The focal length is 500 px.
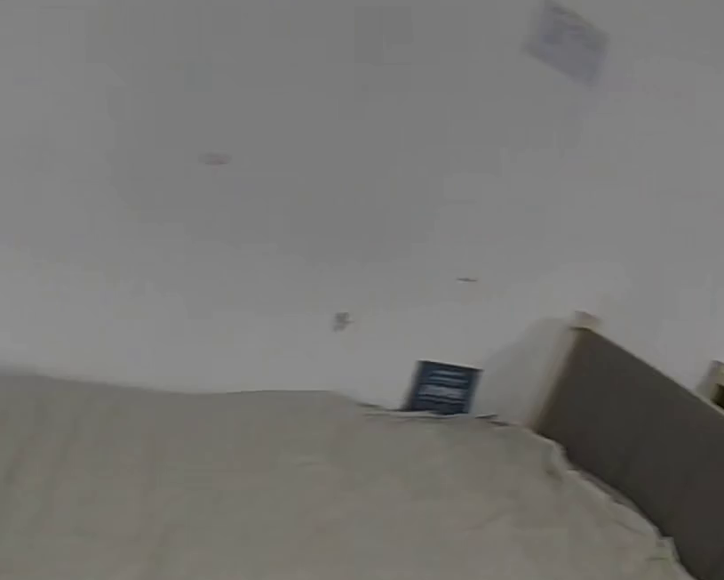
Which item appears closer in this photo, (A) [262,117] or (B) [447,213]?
(A) [262,117]

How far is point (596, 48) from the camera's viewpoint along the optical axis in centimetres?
110.2

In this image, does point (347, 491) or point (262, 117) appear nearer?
point (347, 491)

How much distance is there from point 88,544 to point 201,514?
16.7cm

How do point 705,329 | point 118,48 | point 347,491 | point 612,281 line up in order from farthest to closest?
point 705,329
point 612,281
point 118,48
point 347,491

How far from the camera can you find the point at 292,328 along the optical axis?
1.096 m

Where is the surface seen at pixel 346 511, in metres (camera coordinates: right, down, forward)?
(-0.027, 0.333, 0.713)

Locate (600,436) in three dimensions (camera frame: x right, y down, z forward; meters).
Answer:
(0.541, 0.306, 1.016)

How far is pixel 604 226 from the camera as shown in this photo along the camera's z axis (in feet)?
4.106

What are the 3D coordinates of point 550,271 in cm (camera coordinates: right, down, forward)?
(47.5, -6.3, 124.3)

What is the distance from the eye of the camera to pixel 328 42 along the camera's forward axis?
958 millimetres

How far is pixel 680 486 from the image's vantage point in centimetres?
78.1

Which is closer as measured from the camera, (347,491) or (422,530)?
(422,530)

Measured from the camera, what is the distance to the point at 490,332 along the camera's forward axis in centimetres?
124.1

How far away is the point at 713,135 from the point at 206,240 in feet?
4.694

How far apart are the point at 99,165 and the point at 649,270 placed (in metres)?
1.410

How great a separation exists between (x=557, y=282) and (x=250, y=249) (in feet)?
2.507

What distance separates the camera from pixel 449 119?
1.067 metres

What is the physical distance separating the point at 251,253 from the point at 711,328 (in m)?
1.517

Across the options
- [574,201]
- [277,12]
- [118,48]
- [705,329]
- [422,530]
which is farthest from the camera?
[705,329]

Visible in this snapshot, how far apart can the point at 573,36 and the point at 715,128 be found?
587 mm

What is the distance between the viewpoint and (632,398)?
970 millimetres

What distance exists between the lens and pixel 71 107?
851 millimetres
